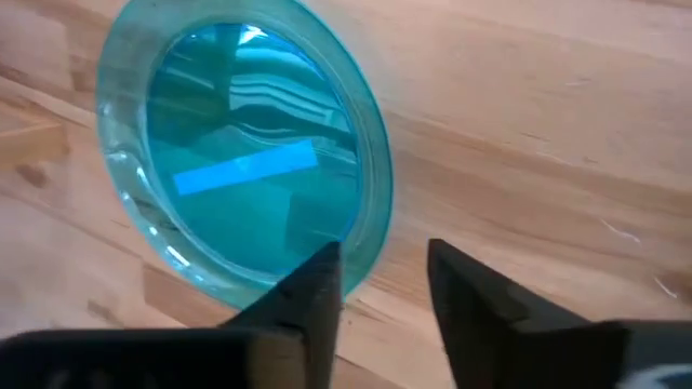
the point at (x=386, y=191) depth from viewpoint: 0.150m.
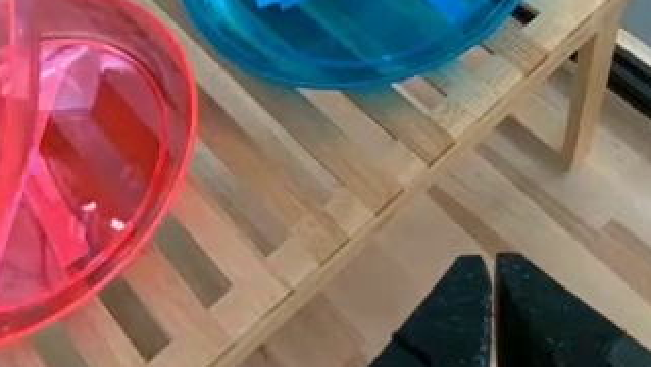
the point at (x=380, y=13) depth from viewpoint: 0.278m.
